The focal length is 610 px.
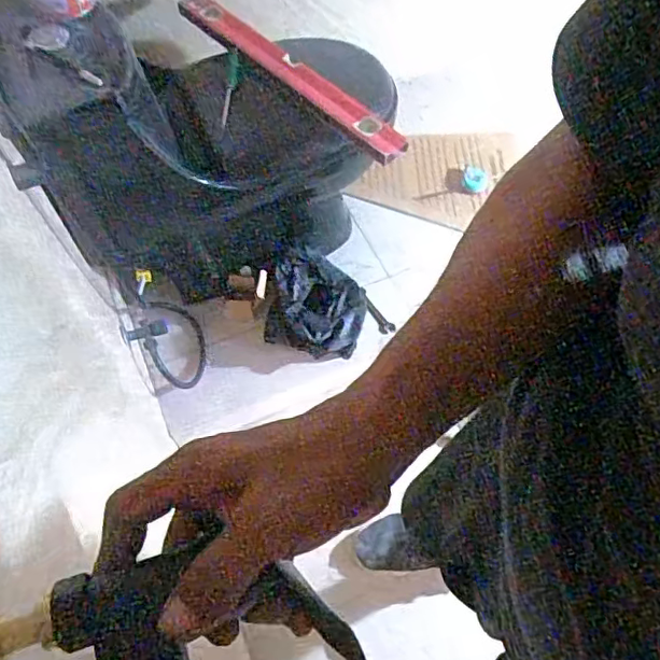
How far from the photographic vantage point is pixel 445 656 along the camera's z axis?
118.3cm

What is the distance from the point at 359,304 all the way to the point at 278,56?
1.753 feet

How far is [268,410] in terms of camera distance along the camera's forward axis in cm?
136.9

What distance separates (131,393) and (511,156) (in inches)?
44.64

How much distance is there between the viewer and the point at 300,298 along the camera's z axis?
51.85 inches

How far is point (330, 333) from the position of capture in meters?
1.282

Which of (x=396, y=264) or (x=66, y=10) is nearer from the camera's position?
(x=66, y=10)

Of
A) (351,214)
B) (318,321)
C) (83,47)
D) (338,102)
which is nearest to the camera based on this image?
(83,47)

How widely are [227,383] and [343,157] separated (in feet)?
1.741

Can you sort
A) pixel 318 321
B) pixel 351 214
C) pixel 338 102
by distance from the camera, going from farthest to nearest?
1. pixel 351 214
2. pixel 318 321
3. pixel 338 102

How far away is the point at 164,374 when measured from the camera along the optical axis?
49.35 inches

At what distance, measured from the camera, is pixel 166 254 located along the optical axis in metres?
1.214

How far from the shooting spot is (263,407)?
136.3 centimetres

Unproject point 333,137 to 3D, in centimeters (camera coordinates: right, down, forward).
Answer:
(0.6, -35.0, 110.4)

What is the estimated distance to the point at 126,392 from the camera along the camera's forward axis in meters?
1.227

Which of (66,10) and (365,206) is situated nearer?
(66,10)

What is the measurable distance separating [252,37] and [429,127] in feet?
2.654

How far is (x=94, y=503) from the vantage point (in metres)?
1.208

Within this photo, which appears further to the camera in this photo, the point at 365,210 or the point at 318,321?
the point at 365,210

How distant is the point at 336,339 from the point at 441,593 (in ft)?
1.775

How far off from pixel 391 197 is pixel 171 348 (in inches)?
27.66

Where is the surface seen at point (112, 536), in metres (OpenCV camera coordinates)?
(-0.108, 0.102, 0.305)

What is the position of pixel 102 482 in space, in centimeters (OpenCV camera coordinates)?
(-45.7, 30.6, 123.4)
